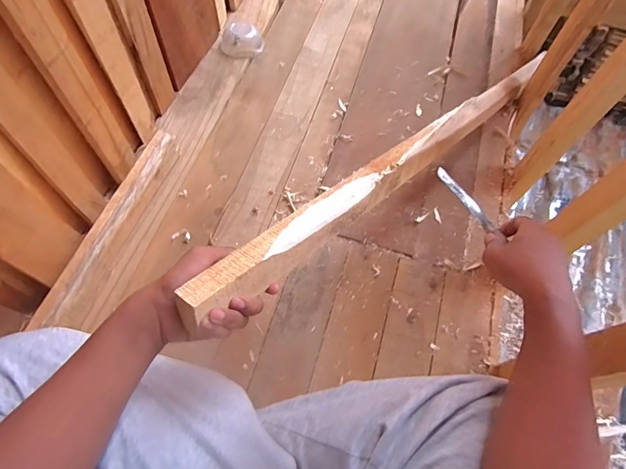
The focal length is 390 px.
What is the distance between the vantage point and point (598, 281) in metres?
1.162

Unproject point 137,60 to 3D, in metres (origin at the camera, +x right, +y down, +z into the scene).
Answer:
(-0.311, -0.309, 0.697)

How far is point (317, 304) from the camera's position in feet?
2.149

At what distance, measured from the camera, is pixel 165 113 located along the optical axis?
811 mm

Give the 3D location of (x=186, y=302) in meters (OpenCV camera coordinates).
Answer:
(-0.119, 0.064, 0.371)

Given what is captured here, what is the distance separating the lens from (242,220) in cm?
71.2

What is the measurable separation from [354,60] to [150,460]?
33.70 inches

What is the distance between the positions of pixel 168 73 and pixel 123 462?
686mm

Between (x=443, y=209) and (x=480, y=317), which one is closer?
(x=480, y=317)

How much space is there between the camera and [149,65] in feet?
2.374

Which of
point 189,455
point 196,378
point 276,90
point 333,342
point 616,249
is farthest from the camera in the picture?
point 616,249

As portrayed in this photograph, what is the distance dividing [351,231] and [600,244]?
3.059 feet

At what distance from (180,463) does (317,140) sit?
601mm

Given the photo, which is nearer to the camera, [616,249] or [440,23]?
[440,23]

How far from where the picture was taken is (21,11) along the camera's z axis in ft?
1.471

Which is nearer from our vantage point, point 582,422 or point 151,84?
point 582,422

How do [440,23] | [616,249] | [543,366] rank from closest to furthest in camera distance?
[543,366] → [440,23] → [616,249]

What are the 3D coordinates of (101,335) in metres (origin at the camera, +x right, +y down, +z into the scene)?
(-0.205, 0.098, 0.379)

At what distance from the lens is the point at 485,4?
1022 mm

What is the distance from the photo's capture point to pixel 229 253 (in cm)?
42.0

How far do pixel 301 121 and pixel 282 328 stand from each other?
0.430 meters

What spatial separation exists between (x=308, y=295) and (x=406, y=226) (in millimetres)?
223

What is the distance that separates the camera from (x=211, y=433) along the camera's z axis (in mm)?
446
